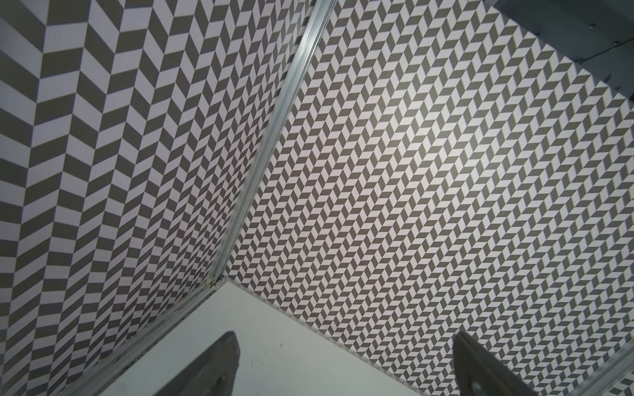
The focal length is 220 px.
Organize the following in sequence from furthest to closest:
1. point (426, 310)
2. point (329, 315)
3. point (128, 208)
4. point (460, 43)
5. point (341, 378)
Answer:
point (329, 315) > point (426, 310) > point (341, 378) > point (460, 43) > point (128, 208)

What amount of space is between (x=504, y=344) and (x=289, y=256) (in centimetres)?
69.6

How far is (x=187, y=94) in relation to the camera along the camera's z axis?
0.316 metres

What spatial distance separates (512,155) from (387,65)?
36.9 centimetres

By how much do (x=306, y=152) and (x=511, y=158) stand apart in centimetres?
52.0

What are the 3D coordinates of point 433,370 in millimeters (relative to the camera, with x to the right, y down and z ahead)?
(305, 473, 716)

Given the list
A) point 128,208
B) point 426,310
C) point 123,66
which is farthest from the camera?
point 426,310

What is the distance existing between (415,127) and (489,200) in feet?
0.861

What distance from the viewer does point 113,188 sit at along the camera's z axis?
0.944 ft

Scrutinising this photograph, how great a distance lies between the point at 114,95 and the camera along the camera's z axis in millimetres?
238

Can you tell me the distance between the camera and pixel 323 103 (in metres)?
0.568

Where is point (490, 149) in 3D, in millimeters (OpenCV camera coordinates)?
(381, -152, 553)

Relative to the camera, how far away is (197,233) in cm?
53.0

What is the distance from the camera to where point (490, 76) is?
0.515 meters

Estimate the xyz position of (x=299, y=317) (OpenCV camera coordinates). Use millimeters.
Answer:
(-127, 323, 735)

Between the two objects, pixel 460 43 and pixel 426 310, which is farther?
pixel 426 310

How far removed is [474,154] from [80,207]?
727mm

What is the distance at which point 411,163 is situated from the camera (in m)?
0.583

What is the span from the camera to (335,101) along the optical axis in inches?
22.19

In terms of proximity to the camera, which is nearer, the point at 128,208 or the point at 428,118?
the point at 128,208

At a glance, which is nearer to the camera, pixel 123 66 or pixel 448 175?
pixel 123 66

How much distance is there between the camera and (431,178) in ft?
1.926

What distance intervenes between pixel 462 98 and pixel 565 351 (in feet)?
2.453
